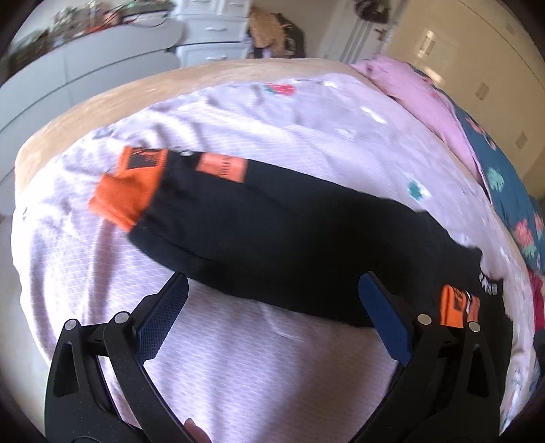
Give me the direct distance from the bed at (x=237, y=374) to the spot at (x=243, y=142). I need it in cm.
21.6 centimetres.
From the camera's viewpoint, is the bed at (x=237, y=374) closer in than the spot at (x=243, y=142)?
Yes.
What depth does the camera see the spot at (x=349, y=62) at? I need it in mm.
2245 millimetres.
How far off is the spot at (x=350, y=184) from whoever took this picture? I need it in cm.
22.7 centimetres.
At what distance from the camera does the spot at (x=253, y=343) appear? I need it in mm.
116 millimetres.
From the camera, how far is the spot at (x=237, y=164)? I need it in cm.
19.5 centimetres.
